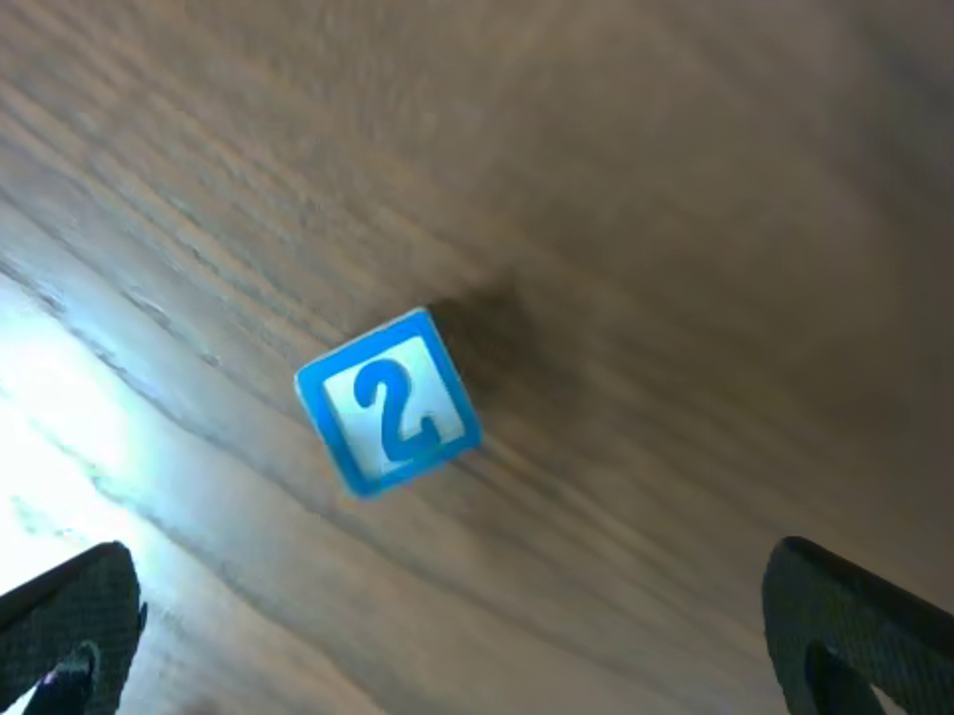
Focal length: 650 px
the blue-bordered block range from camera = 128 mm.
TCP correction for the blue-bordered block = Left: 12 mm; up: 11 mm.
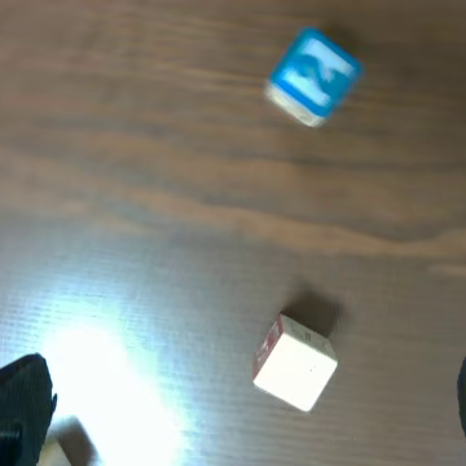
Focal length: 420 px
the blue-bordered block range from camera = 182 mm.
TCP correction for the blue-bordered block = Right: 29 mm; up: 57 mm.
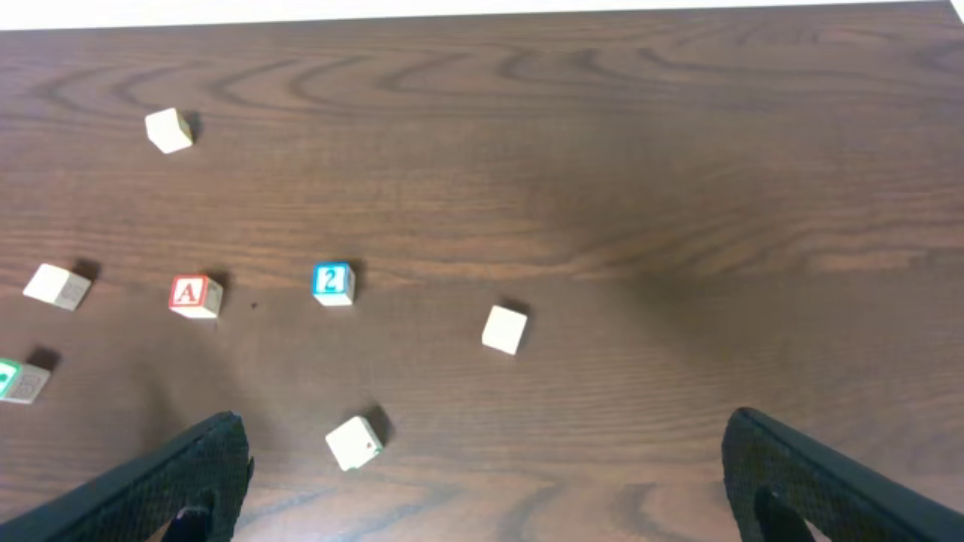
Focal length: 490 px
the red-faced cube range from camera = 432 mm.
